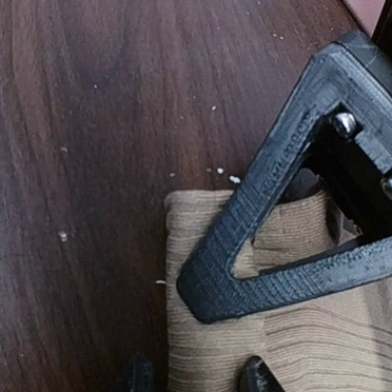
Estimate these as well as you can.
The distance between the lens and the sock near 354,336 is 13.7cm.
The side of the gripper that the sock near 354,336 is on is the right.
